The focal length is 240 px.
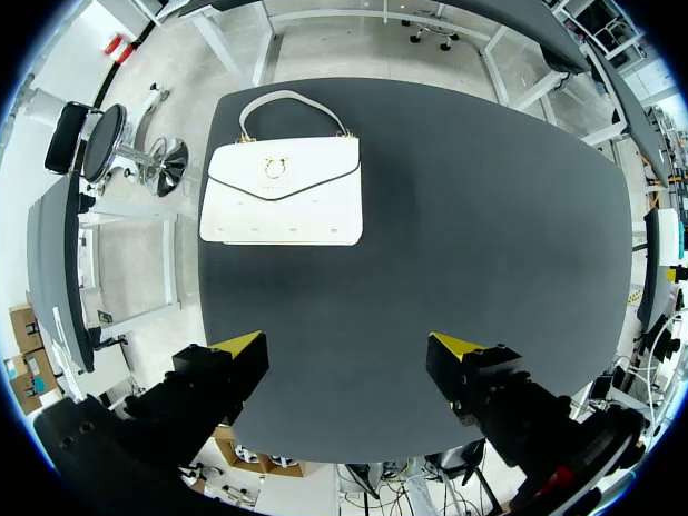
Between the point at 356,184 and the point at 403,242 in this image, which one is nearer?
the point at 356,184

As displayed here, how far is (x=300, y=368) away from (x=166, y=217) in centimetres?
123.6

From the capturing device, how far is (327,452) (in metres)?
0.336

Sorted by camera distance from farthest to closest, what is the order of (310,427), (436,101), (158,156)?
(158,156) → (310,427) → (436,101)

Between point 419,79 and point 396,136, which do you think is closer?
point 396,136

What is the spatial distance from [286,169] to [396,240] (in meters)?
0.171

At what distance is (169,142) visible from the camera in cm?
102.9

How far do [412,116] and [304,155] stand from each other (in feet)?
0.627

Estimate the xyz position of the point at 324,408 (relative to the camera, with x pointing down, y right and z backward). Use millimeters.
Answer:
(248, -32, -330)

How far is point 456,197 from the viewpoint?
31.2cm

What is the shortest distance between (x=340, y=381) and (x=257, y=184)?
0.301 m

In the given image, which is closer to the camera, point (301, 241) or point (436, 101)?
point (301, 241)

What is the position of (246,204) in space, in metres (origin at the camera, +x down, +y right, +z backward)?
(-0.063, -0.114, -0.254)

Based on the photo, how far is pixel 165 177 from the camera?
1.020 metres

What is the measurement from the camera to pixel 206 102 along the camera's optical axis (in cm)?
108.0

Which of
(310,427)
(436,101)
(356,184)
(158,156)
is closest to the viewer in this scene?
(356,184)

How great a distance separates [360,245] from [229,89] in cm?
148.4

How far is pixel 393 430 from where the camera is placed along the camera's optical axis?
33.1 cm

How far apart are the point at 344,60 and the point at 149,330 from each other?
215.2 cm

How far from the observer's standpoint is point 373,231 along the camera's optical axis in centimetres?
31.6

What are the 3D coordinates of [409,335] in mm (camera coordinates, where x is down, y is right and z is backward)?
(113, 95, -322)

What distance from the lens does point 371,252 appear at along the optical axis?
1.041 feet

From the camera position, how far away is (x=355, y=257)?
0.318 meters
